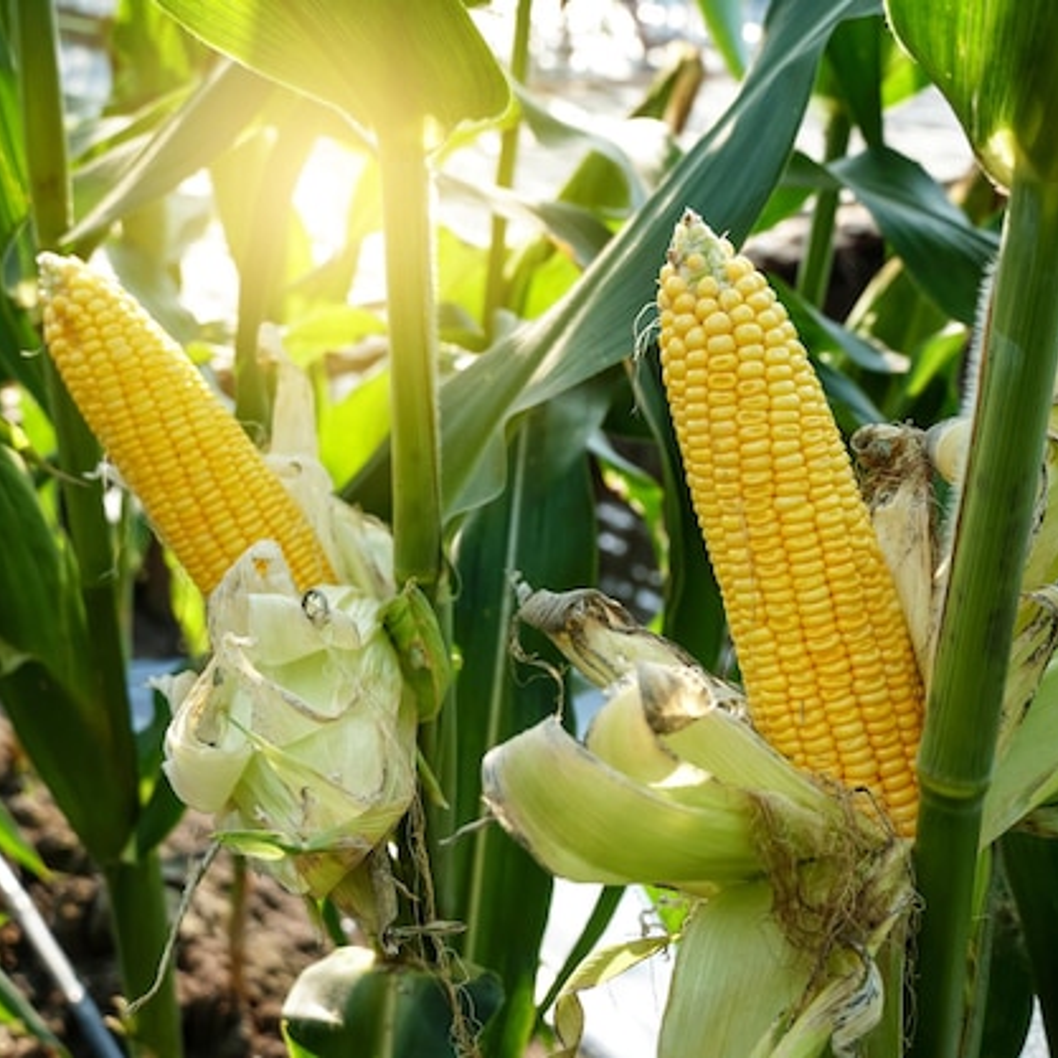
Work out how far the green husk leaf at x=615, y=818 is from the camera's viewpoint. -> Roughly 57.1 cm.
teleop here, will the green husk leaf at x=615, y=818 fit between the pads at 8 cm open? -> Yes.
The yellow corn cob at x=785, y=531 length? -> Roughly 16.8 cm.
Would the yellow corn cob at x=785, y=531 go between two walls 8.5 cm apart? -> Yes.
